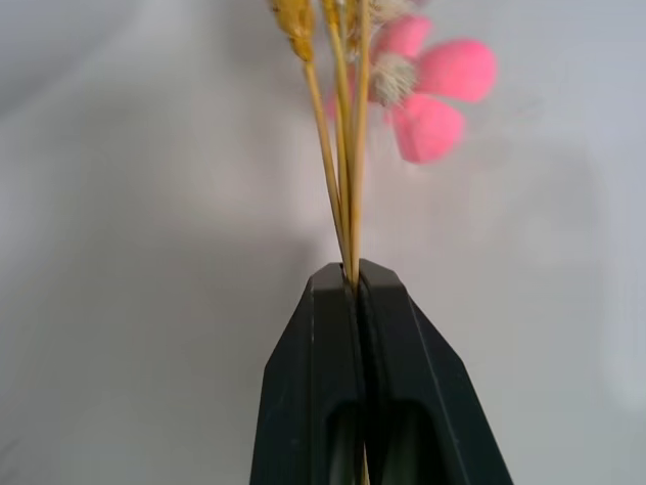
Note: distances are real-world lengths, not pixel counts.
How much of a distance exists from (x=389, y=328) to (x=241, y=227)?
68 millimetres

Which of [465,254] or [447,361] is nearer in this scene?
[447,361]

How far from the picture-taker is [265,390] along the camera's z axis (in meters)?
0.06

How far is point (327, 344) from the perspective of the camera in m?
0.07

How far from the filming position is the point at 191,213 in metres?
0.12

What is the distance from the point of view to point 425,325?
7.0 centimetres

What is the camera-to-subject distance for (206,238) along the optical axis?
12.1 centimetres

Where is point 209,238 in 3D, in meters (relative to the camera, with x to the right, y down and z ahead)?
(-0.034, -0.001, 0.121)

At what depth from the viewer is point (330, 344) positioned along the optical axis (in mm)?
67

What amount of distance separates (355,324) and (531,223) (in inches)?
3.50

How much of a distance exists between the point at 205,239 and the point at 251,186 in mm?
22

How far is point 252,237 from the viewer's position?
0.401 feet

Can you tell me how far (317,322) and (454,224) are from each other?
0.07 metres

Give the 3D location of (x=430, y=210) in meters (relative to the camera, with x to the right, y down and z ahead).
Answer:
(0.034, -0.010, 0.128)

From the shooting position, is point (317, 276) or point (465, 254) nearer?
point (317, 276)

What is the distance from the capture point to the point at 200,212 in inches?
4.89
